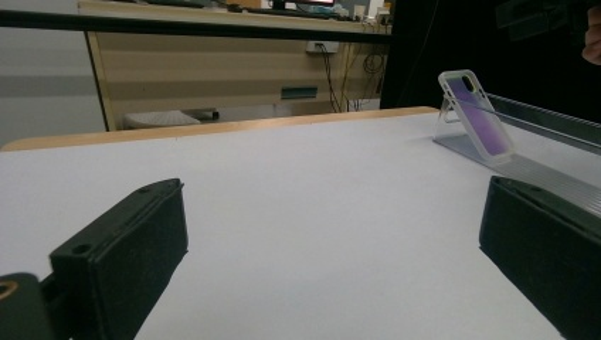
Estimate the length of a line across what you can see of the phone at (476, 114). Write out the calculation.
True size ≈ 15.6 cm
Endpoints: (452, 70), (502, 161)
Size in the image = √((502 − 452)² + (161 − 70)²) = 104 px
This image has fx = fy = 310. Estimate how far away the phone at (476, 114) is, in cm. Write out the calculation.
Depth = focal length × true size ÷ size in the image = 310 × 15.6 ÷ 104 = 46.5 cm
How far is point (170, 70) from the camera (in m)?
1.301
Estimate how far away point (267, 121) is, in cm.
56.0
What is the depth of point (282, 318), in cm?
18.7
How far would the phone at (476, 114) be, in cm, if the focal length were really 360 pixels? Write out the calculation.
Depth = focal length × true size ÷ size in the image = 360 × 15.6 ÷ 104 = 54.0 cm
